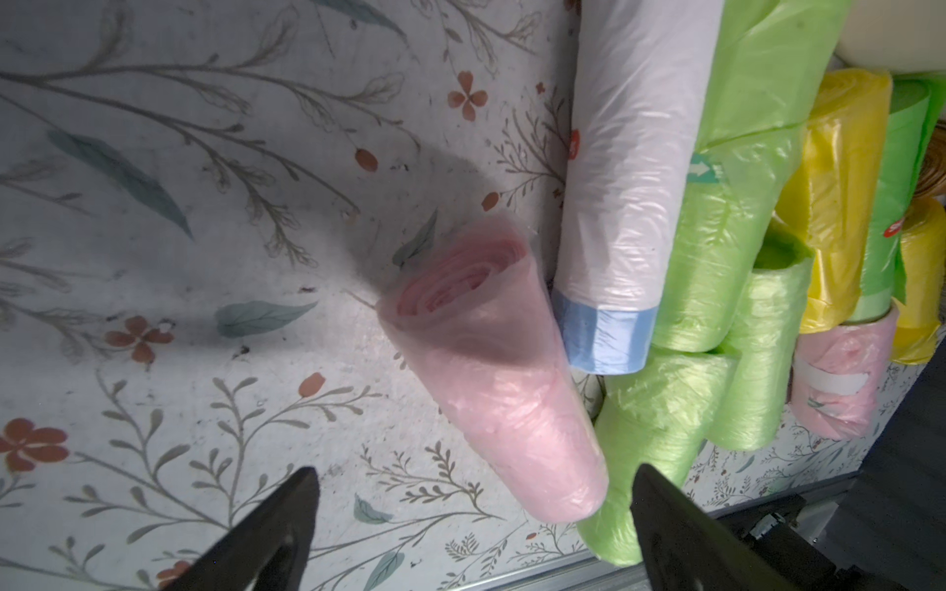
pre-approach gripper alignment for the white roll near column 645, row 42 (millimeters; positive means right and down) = [51, -106]
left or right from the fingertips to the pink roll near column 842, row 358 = right
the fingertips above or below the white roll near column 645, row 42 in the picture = below
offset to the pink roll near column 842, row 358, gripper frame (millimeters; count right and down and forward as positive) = [272, 60, 135]
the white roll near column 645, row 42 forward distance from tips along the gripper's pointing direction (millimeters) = 55
